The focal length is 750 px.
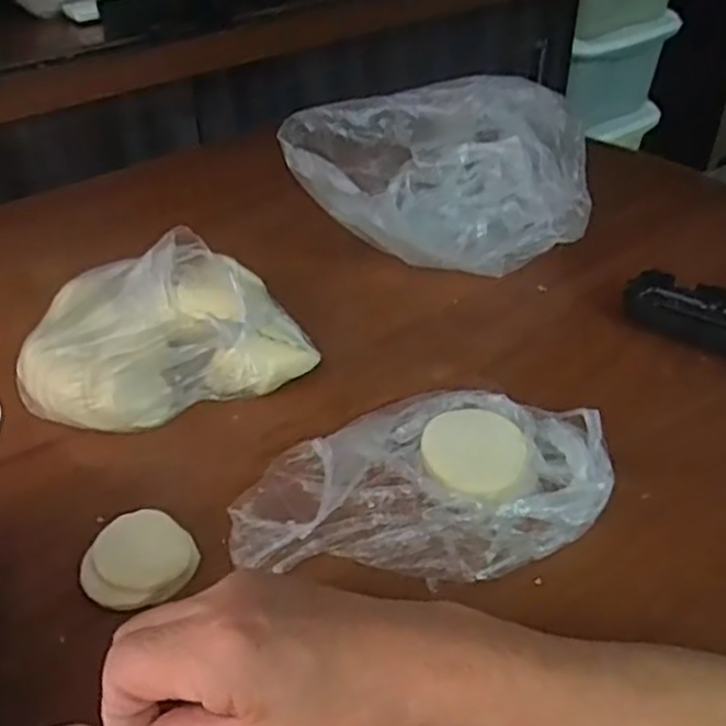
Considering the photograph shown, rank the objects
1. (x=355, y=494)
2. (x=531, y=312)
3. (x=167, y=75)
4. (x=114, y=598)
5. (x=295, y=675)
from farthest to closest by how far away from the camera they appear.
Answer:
(x=167, y=75) > (x=531, y=312) > (x=355, y=494) > (x=114, y=598) > (x=295, y=675)

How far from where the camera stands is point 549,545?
1.267ft

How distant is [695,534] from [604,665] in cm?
16.3

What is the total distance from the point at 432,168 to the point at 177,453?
0.32 m

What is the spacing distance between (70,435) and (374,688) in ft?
0.96

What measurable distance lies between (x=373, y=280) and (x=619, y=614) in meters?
0.35

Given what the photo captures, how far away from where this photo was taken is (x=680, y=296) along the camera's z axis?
22.22 inches

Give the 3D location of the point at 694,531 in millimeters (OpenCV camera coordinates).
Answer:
(185, 94, 415)

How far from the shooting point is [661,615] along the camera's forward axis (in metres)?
0.38

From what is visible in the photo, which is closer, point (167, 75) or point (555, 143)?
point (555, 143)

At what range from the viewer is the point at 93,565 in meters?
0.37

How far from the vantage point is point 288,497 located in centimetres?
41.3

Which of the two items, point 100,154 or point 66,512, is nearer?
point 66,512

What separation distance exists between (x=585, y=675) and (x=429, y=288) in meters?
0.38

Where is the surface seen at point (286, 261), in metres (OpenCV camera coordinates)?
(-0.071, -0.095, 0.698)

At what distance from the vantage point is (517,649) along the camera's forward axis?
27.5cm

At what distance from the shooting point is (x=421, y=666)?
0.866 ft

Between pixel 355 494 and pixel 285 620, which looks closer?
pixel 285 620

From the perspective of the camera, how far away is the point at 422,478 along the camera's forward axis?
410 mm

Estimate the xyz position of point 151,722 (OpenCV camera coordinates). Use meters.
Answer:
(-0.077, 0.131, 0.272)

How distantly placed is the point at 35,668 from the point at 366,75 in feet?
2.95

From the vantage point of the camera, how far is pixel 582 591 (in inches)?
15.13

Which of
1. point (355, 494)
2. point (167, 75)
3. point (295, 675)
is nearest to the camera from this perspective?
point (295, 675)
